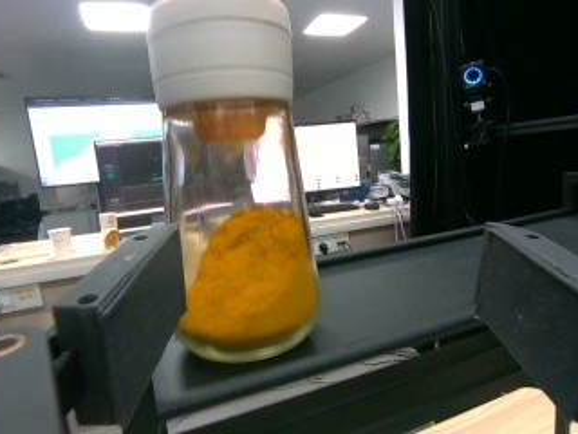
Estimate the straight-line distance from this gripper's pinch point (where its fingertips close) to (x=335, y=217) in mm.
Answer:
1442

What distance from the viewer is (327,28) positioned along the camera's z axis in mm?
3845

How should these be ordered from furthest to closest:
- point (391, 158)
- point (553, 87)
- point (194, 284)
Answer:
1. point (391, 158)
2. point (553, 87)
3. point (194, 284)

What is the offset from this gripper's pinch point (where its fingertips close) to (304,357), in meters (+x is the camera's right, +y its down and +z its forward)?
(-0.007, 0.042, 0.025)

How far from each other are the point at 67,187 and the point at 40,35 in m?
1.478

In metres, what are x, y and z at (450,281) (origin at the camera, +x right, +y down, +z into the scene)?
(0.083, 0.033, 0.199)

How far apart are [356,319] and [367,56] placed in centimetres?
518.3

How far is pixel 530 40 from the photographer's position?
1.026m

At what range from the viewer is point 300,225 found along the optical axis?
0.146 m

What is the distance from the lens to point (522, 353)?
0.277ft

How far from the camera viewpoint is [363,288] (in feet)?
0.665

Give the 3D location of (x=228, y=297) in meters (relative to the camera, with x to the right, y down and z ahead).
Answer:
(-0.021, 0.028, 0.135)

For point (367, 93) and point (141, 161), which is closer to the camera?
point (141, 161)

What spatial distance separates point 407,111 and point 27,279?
128.8cm

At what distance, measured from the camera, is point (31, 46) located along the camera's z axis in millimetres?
4026

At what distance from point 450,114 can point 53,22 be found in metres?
3.932

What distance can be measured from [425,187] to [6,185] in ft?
18.685

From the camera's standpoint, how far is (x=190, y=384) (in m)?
0.131

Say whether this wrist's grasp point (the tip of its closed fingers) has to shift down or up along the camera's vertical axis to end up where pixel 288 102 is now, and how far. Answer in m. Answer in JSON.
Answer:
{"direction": "up", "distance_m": 0.050}

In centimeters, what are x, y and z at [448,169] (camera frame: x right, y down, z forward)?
(49.6, -14.8, 120.1)

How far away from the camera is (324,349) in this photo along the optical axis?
14.1 centimetres

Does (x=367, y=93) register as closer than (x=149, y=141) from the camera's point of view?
No

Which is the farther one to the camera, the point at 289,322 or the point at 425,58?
the point at 425,58

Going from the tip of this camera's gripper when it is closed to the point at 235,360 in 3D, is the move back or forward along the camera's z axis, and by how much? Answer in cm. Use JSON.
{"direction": "forward", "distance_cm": 2.7}

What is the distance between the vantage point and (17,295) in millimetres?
1211

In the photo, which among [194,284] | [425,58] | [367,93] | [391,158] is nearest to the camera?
[194,284]

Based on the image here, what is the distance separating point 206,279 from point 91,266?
127.5 cm
